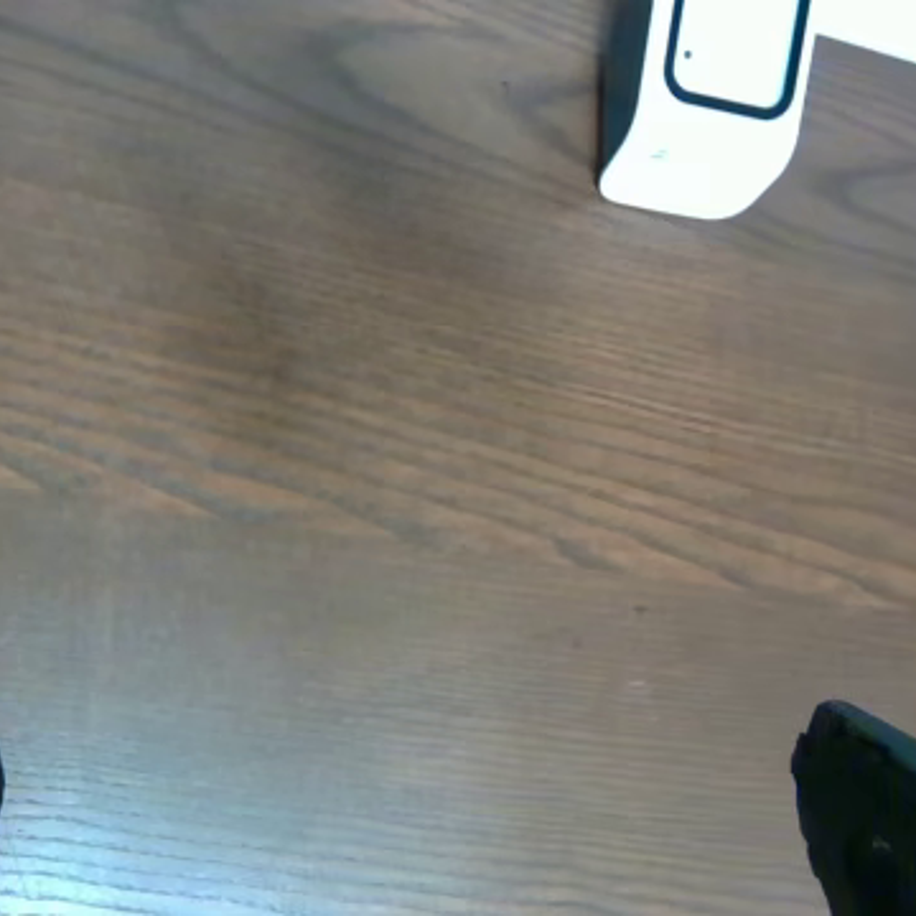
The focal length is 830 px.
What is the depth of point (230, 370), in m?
0.391
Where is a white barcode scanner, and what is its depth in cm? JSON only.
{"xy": [708, 54], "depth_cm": 40.0}
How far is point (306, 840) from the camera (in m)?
0.360
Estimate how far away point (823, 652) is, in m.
0.433
